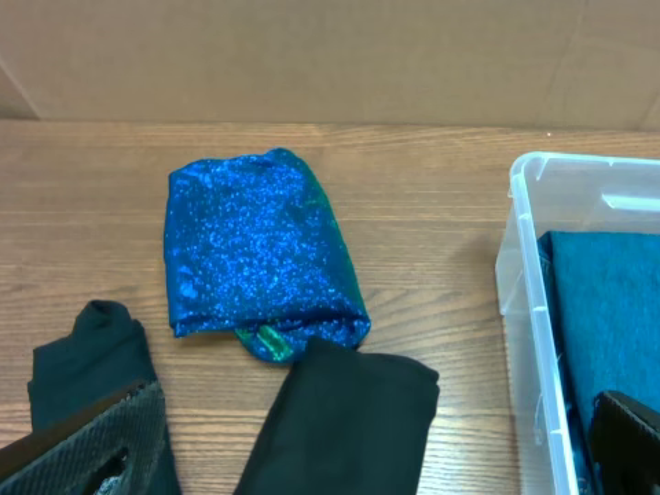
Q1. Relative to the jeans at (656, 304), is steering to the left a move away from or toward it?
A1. away from

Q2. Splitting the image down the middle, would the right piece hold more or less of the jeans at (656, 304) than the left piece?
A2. more

